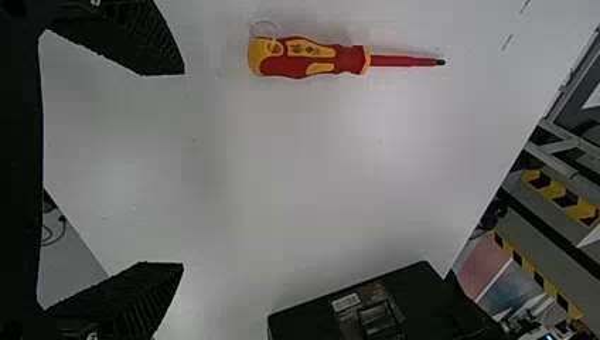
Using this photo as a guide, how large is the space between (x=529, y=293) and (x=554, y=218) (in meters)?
3.78

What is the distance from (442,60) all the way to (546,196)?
240.3cm

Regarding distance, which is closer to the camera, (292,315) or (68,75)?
(68,75)

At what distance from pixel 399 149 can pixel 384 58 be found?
0.14 m

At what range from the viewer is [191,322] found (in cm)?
44.6

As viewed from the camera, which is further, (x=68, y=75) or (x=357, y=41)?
(x=357, y=41)

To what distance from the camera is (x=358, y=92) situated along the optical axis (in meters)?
0.30

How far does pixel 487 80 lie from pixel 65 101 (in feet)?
1.34

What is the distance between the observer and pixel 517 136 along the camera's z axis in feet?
1.48

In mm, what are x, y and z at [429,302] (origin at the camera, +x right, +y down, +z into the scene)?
(224, 232, 529)

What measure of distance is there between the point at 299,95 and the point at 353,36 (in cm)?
6.7

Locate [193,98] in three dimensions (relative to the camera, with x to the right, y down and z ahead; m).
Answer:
(-0.085, -0.056, 0.243)

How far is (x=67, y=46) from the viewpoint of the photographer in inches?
7.60

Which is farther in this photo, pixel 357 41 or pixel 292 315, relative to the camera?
pixel 292 315

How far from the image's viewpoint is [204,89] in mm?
242

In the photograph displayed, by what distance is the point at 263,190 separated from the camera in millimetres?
334

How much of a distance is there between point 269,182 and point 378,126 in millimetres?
133

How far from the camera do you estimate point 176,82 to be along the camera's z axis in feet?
0.76

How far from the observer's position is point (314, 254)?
0.45 meters

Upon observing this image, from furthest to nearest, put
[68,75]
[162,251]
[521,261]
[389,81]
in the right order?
[521,261]
[162,251]
[389,81]
[68,75]

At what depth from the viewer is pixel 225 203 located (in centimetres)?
32.5

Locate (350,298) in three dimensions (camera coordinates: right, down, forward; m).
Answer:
(0.088, 0.228, 0.538)

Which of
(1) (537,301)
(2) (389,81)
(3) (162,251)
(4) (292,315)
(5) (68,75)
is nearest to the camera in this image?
(5) (68,75)
